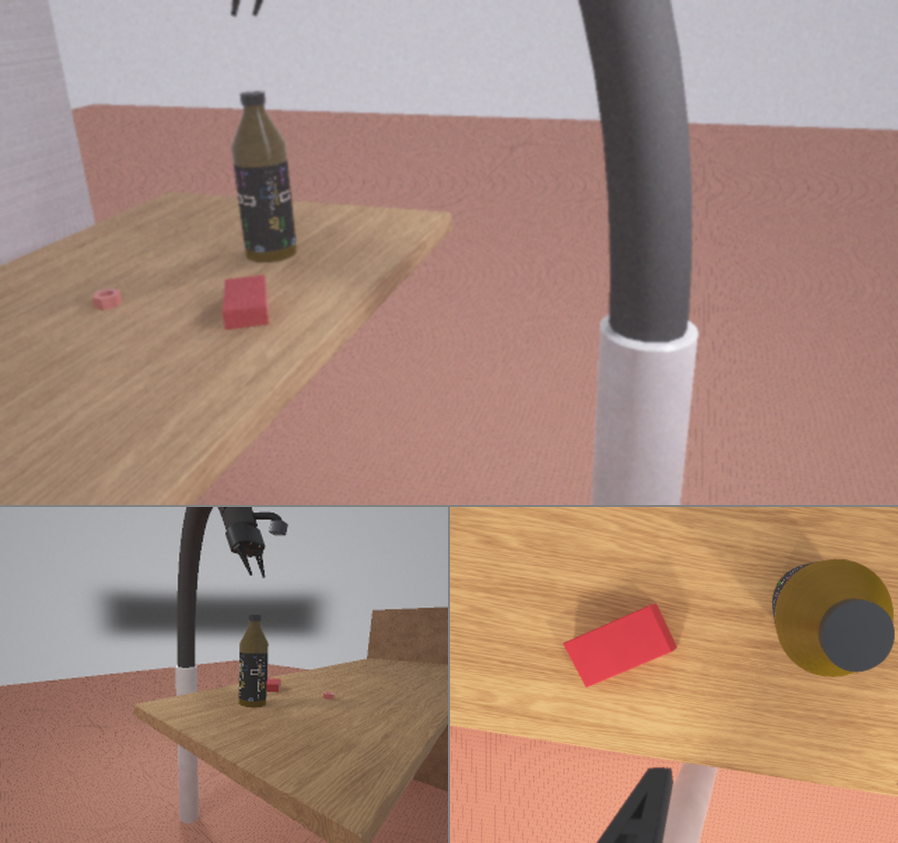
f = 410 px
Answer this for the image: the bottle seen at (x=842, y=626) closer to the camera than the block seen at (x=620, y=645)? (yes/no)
yes

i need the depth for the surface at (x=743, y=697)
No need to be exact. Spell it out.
thirty-nine centimetres

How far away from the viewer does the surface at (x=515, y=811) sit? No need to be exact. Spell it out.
one hundred thirty-four centimetres

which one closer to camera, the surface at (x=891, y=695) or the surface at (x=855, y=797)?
the surface at (x=891, y=695)

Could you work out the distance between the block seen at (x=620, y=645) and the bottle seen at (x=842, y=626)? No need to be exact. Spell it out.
twenty-five centimetres

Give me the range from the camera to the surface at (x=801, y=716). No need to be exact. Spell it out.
thirty-eight centimetres

